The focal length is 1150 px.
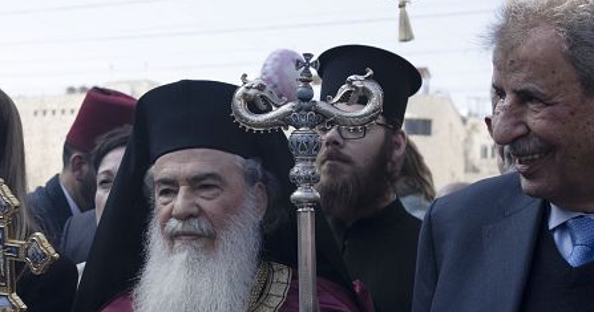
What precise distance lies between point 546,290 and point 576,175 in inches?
12.2

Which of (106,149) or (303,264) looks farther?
(106,149)

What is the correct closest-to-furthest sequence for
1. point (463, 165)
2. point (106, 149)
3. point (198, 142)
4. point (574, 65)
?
point (574, 65), point (198, 142), point (106, 149), point (463, 165)

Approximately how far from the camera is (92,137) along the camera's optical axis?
6.49 metres

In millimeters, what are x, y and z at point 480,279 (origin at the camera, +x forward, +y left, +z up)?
(3154, -495, -335)

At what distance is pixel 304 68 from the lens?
3.37 m

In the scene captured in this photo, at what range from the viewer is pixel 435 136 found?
1945 inches

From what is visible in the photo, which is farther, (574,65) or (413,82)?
(413,82)

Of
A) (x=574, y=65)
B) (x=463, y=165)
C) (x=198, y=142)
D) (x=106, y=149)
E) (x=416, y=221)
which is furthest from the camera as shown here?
(x=463, y=165)

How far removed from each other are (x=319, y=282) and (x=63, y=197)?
3448mm

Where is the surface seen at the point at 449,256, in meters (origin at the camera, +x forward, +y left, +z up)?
(3.27, -0.43, -0.28)

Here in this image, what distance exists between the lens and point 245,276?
3756mm

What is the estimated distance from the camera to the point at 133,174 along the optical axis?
4.00m

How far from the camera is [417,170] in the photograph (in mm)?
6338

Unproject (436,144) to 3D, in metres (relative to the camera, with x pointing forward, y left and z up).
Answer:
(49.41, -5.88, 0.49)

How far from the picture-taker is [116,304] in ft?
12.7

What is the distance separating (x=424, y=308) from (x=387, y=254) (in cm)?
117

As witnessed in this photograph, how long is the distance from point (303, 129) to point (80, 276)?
1349mm

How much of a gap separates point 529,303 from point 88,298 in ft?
5.12

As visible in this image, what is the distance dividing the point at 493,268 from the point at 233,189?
1037 millimetres

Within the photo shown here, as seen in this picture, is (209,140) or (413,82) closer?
(209,140)

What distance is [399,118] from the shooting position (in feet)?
15.9

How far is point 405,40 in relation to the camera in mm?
6344
